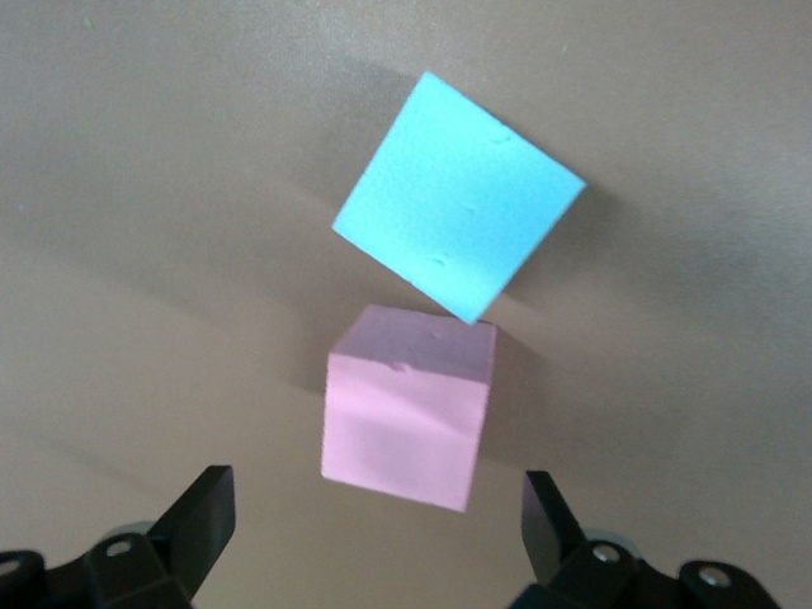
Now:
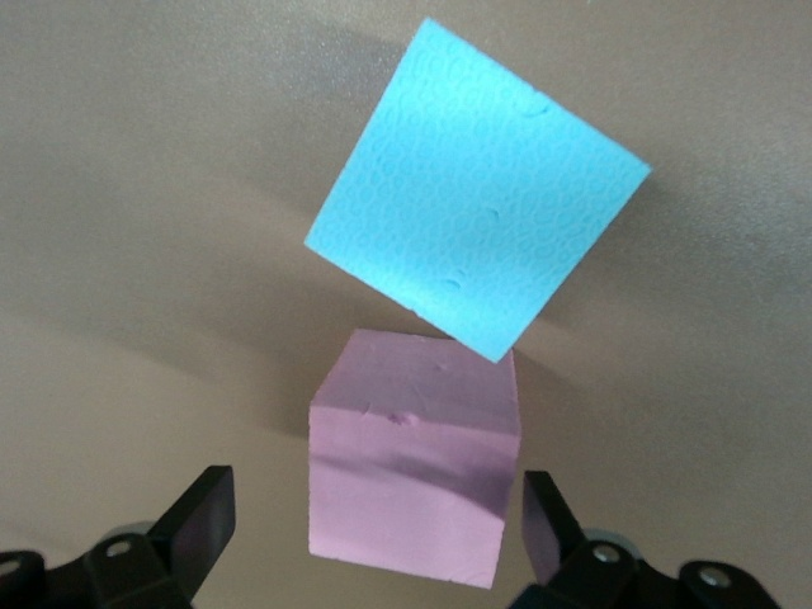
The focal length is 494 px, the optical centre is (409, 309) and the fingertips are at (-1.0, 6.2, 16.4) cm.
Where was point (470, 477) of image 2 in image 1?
[449, 416]
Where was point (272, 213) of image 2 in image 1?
[307, 206]
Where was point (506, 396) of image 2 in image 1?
[483, 358]
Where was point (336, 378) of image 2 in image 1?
[351, 336]
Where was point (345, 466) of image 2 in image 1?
[353, 403]
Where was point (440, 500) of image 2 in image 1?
[426, 435]
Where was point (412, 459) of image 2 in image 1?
[405, 400]
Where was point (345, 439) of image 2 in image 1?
[355, 382]
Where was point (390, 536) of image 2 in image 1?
[385, 463]
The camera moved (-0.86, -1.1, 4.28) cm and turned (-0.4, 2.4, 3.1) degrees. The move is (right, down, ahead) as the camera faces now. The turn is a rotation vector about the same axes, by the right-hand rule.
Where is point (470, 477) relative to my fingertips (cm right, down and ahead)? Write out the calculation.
Match in image 1: (449, 416)
Lens distortion: small
With the camera's turn undone = (449, 416) rotated by (0.4, -2.4, -3.1) degrees = (434, 410)
Parallax in y = 410 - 477 = -67 px
Pixels from centre = 410 - 309 = 101 px
Depth = (focal length * move down - pixels from centre * move ahead) / parallax = (494 * (-1.1) - 101 * 4.28) / (-67) = (-543.4 - 432.28) / (-67) = -975.68 / (-67) = 14.6 cm
Right of the camera = (x - centre x) * depth / focal length = (470 - 409) * 14.6 / 494 = 1.8 cm
Down from the camera = (y - centre y) * depth / focal length = (477 - 309) * 14.6 / 494 = 5.0 cm
From the fingertips = (right, down, depth) - fingertips = (1.8, 5.0, 14.6) - (-1.0, 6.2, 16.4) = (2.8, -1.2, -1.8) cm
Would closing now pinch that exact spot? maybe
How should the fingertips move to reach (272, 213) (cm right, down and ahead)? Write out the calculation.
Match in image 1: (307, 206)
Lens distortion: small
With the camera's turn undone = (307, 206) rotated by (0.4, -2.4, -3.1) degrees = (279, 208)
Parallax in x = 279 - 272 = 7 px, too small to triangulate
Depth: about 18.6 cm
Right of the camera = (x - centre x) * depth / focal length = (272 - 409) * 18.6 / 494 = -5.2 cm
Down from the camera = (y - centre y) * depth / focal length = (213 - 309) * 18.6 / 494 = -3.6 cm
From the fingertips = (right, down, depth) - fingertips = (-5.2, -3.6, 18.6) - (-1.0, 6.2, 16.4) = (-4.2, -9.8, 2.2) cm
Would closing now pinch that exact spot? no
